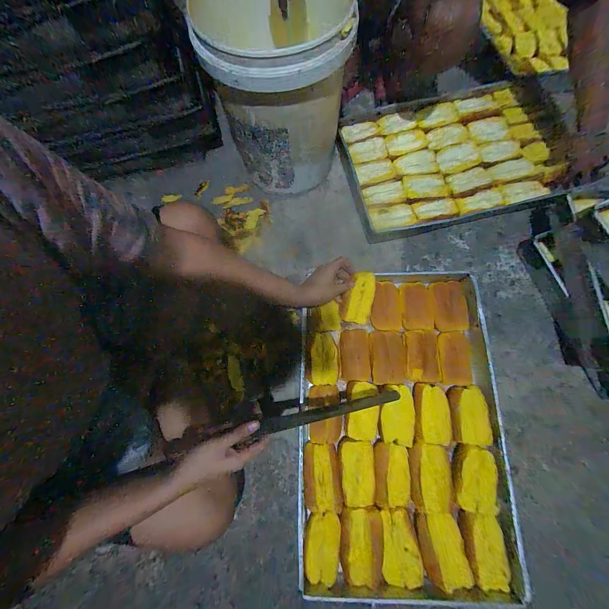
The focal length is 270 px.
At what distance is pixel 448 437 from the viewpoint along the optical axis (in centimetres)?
54.0

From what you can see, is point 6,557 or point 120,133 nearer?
point 6,557

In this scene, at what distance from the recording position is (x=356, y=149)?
734 mm

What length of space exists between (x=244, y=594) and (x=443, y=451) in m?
0.473

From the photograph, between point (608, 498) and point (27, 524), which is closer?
point (27, 524)

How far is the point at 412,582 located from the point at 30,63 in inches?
46.68

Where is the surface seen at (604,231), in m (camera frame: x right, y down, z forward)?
(0.573, -0.140, 0.512)

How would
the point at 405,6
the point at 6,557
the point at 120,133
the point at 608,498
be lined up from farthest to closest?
the point at 120,133 > the point at 405,6 > the point at 608,498 > the point at 6,557

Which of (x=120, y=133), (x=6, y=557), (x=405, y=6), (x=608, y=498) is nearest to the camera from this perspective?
(x=6, y=557)

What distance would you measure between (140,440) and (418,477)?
52.3 cm

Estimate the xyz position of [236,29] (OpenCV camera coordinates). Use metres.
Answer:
(-0.154, -0.624, 0.609)

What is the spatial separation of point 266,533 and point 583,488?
24.59 inches

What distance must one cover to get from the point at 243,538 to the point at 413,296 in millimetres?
628

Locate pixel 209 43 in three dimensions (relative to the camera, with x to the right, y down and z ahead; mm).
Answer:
(-157, -430, 441)

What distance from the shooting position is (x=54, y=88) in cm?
55.9

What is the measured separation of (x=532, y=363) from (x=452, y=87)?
89.3 cm

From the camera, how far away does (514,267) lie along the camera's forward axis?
65.9 centimetres

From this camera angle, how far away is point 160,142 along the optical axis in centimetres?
71.1

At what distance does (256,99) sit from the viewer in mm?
504

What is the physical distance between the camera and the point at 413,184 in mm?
701

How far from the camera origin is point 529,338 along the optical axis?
0.622 metres

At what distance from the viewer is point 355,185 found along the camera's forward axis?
72.1cm
